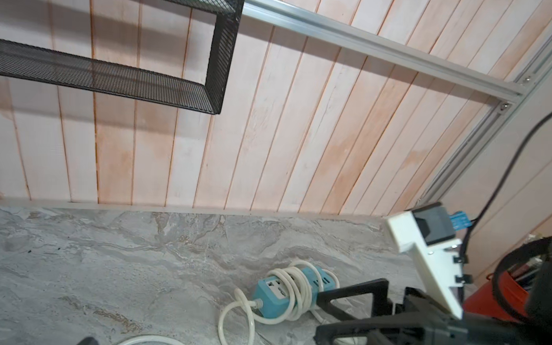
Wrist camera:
the depth at the spot at 383,186? Roughly is fine.
approx. 79 cm
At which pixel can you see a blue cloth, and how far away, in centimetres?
not visible
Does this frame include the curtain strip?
no
Give the depth of the spot at 225,308 relative to the camera. Roughly is fine.
approx. 37 cm
